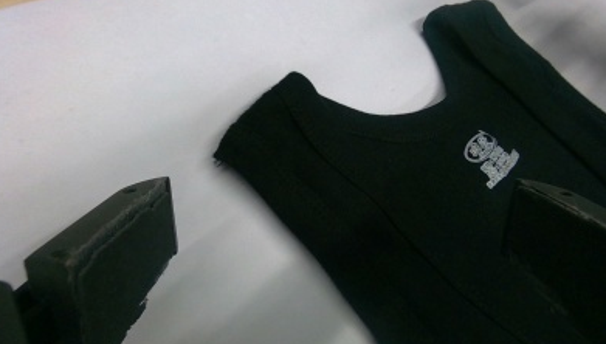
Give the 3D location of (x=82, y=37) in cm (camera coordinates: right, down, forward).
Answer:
(-9.7, -5.9, 14.7)

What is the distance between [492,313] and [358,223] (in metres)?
0.060

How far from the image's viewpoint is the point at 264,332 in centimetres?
10.9

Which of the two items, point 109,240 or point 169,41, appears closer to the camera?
point 109,240

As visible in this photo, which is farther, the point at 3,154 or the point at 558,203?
the point at 3,154

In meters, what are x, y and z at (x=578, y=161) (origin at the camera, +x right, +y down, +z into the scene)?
(0.147, -0.005, 0.175)

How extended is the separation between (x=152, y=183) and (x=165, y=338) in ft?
0.170

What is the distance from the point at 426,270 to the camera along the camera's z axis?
0.128 meters

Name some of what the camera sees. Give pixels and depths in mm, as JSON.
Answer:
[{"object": "small white printed logo", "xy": [492, 157], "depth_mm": 163}]

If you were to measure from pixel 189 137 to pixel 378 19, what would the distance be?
0.450ft

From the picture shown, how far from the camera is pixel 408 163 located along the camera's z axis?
150 millimetres

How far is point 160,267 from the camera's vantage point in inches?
3.22

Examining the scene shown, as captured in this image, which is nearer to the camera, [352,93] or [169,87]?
[169,87]

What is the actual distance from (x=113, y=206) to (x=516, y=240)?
9.6cm

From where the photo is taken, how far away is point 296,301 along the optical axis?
4.54 inches

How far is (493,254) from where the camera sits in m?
0.138

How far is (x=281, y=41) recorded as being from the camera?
174 mm

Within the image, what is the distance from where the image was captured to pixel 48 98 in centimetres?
13.1
